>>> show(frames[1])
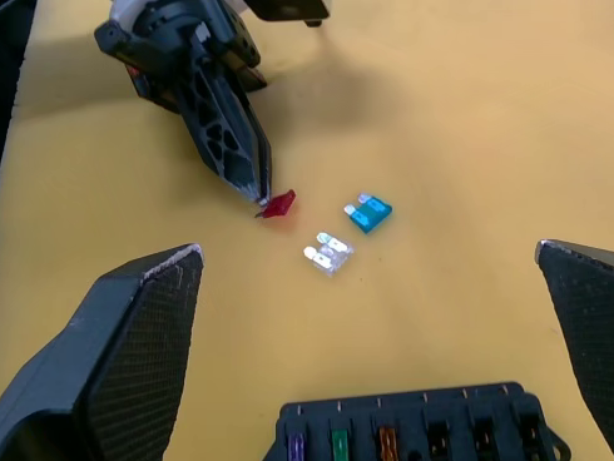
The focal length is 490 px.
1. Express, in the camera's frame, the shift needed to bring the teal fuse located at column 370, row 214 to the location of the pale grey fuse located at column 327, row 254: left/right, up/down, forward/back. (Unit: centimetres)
left by 2.0 cm, down by 1.9 cm and back by 0.7 cm
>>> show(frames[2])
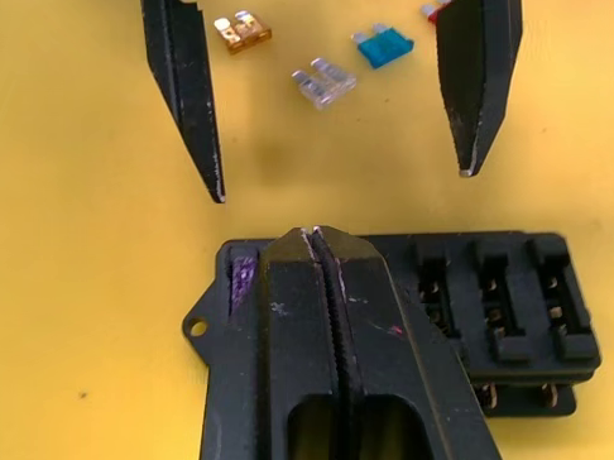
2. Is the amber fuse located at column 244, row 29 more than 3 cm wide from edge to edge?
no
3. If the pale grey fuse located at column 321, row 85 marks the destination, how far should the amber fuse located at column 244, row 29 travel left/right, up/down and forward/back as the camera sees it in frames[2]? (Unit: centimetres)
right by 2.9 cm, down by 2.4 cm and back by 0.8 cm
